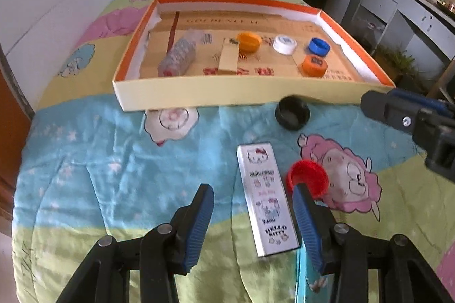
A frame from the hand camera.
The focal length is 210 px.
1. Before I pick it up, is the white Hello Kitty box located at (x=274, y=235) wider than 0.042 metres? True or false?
false
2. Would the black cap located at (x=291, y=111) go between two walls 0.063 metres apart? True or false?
true
